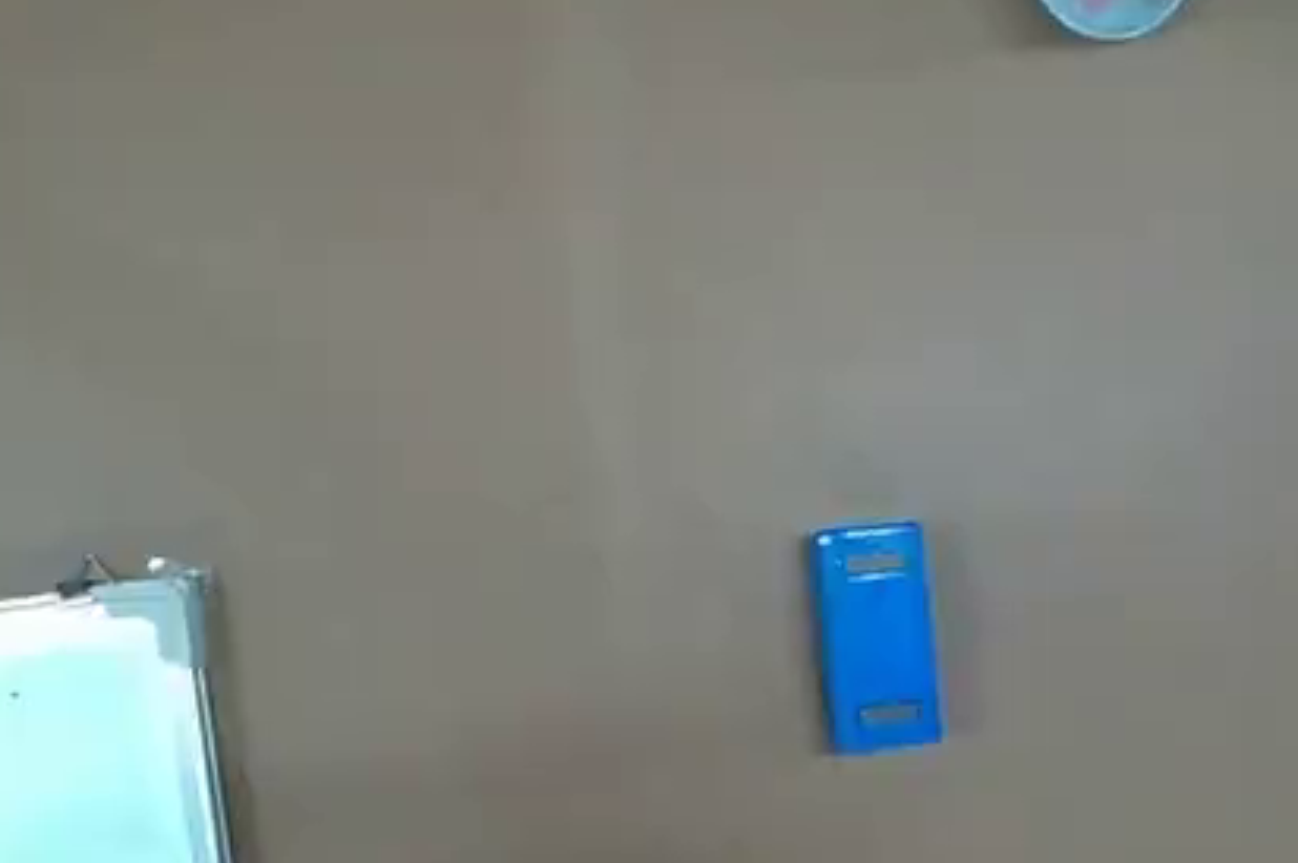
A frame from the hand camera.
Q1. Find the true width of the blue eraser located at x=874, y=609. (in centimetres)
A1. 5.3 cm

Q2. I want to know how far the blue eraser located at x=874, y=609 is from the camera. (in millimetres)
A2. 587 mm

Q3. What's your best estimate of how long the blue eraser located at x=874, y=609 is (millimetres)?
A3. 109 mm

